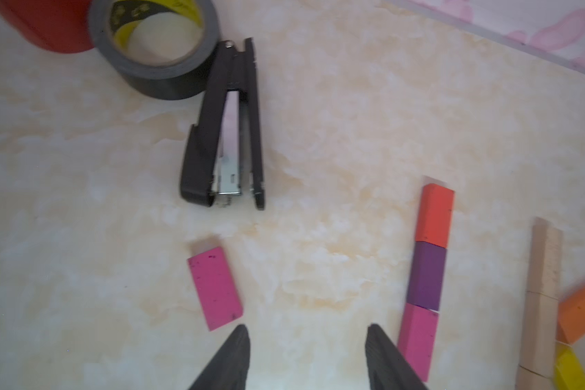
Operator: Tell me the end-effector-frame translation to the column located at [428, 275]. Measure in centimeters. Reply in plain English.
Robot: The hand-frame displacement from the fingertips to the column located at [428, 275] is 12.2 cm right, 7.8 cm down and 11.6 cm forward.
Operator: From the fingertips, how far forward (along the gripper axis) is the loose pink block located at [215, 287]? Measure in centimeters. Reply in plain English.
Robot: For the fingertips to be even with the loose pink block located at [215, 287], the arm must advance 8.4 cm.
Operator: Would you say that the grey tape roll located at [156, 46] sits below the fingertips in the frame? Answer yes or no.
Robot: No.
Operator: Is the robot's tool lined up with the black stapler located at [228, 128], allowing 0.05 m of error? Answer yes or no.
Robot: no
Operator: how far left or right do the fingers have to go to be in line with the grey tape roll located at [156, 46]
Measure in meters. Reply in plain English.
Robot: To line the gripper up with the grey tape roll located at [156, 46], it needs to move 0.153 m left.
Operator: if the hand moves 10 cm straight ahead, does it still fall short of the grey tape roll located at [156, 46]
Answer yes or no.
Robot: yes
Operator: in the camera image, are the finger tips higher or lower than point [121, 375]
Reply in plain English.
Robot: The finger tips are higher in the camera image.
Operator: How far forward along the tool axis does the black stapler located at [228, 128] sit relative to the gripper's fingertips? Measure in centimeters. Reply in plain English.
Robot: Only counting the approach direction, the black stapler located at [228, 128] is forward of the fingertip plane by 15.5 cm.
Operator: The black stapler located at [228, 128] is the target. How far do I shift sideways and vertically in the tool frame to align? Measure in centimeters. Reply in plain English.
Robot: The in-plane displacement from the gripper axis to the black stapler located at [228, 128] amounts to 7.2 cm left and 5.0 cm up.
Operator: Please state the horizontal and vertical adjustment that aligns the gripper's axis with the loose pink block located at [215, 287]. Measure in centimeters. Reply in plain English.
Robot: To center the loose pink block located at [215, 287] on the tool axis, the gripper moves 7.9 cm left and 6.1 cm down.
